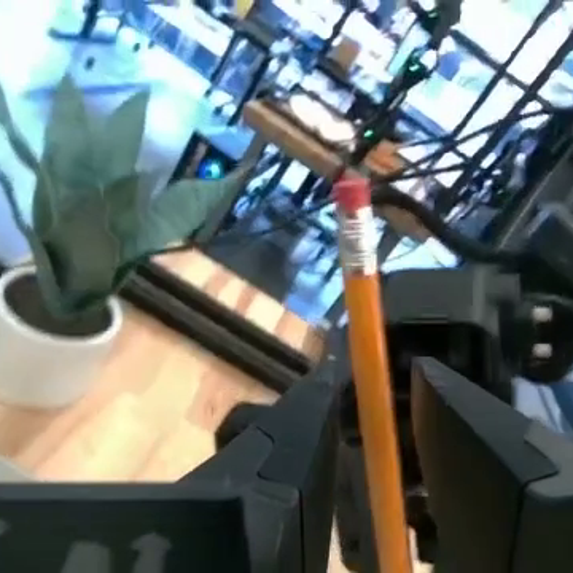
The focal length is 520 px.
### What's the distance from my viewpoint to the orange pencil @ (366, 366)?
Estimated at 11.3 centimeters.

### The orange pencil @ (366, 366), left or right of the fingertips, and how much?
Roughly 0.1 centimeters left for the orange pencil @ (366, 366).

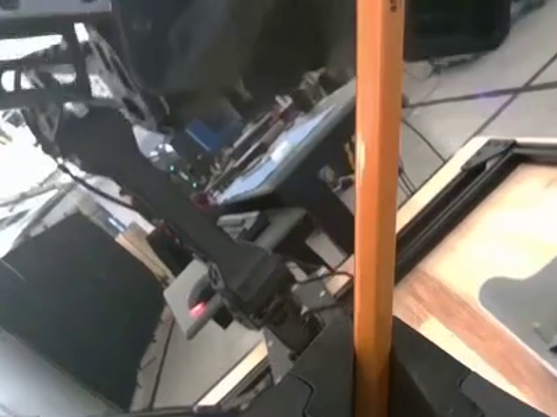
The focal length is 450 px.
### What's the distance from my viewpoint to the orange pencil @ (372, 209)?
Estimated at 8.1 centimeters.

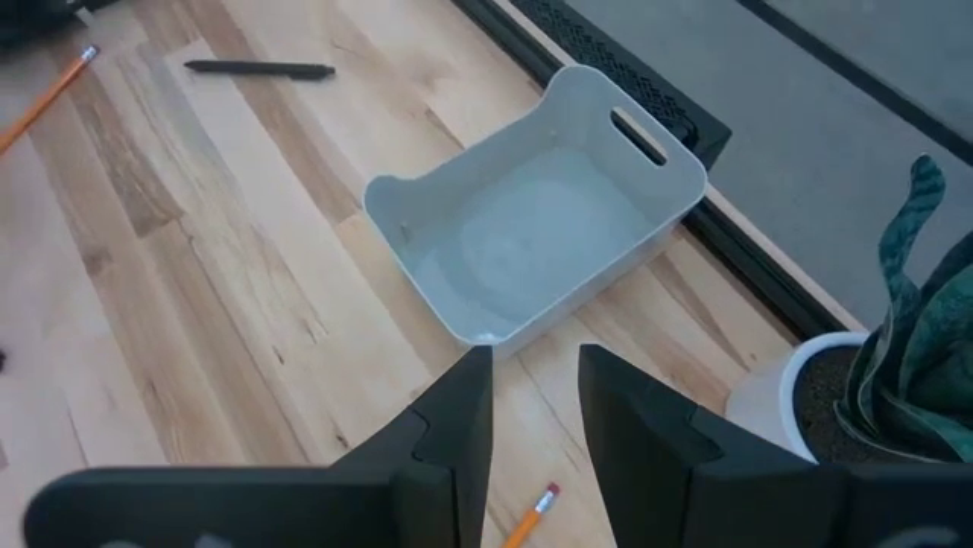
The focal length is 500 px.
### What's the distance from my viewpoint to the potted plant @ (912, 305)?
Estimated at 20.5 centimeters.

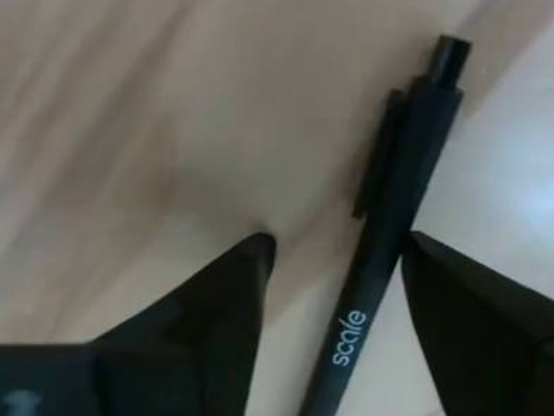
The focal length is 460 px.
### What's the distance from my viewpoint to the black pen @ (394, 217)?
Estimated at 9.4 centimeters.

